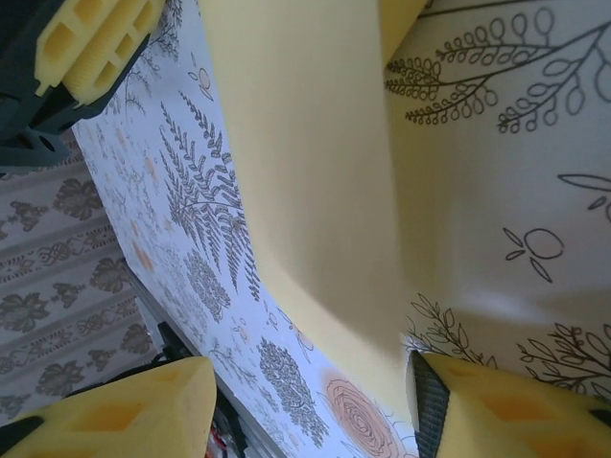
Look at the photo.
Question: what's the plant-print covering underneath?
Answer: the plain yellow strip

Question: Give the depth of the spot at pixel (241, 290) relative to the camera. Answer in cm. Just the number.
Answer: 19.4

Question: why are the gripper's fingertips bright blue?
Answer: They aren't blue, the fingertips are yellow.

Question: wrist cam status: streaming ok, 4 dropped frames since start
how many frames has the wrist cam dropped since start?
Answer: 4 frames

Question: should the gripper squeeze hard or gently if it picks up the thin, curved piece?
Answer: gently

Question: I want to know how far the spot at pixel (249, 357) is from the sheet at (316, 182). Answer in cm. Just the number.
Answer: 16.0

